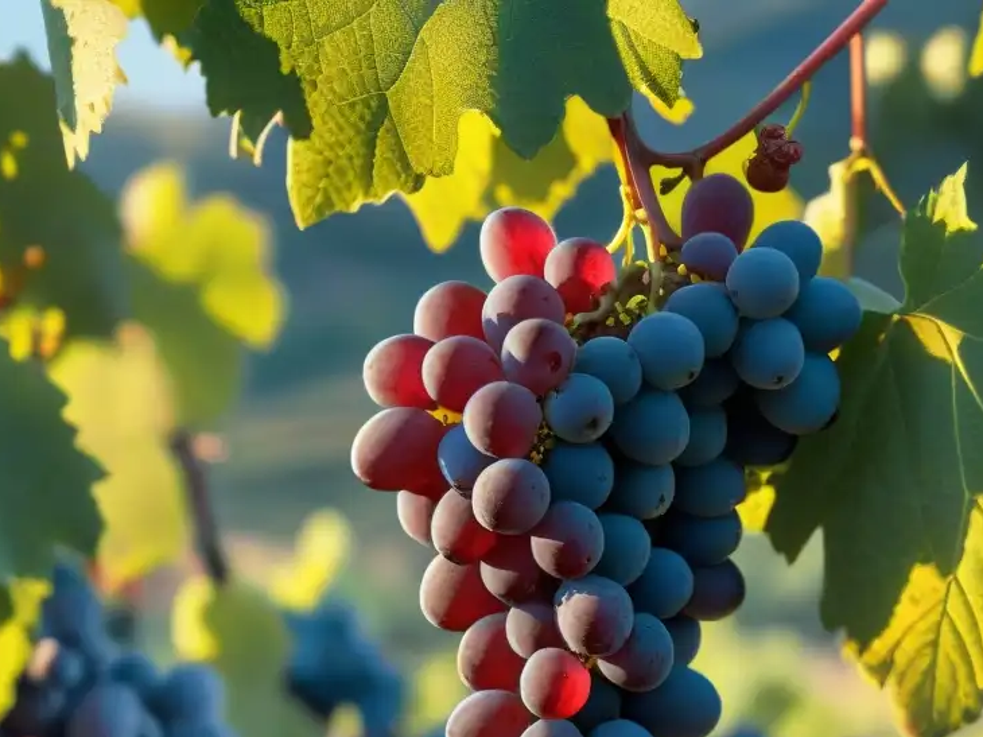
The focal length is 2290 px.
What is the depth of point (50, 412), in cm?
60.2
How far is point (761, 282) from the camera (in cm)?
45.8
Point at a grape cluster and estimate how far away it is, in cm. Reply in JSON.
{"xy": [594, 507], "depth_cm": 45.6}
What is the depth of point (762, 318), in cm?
46.3
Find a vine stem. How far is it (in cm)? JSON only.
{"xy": [199, 507], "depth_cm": 81.9}
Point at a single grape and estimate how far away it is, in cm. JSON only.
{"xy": [678, 708], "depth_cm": 46.4}
